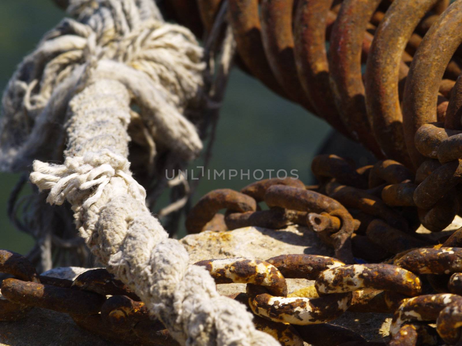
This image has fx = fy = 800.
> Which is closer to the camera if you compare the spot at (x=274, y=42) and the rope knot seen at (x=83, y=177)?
the rope knot seen at (x=83, y=177)
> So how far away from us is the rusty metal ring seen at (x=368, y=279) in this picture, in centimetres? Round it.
roughly 51 cm
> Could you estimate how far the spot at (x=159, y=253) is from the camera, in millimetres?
roughly 518 mm
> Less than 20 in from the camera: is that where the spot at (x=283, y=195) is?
nope
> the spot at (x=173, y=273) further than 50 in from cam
nope
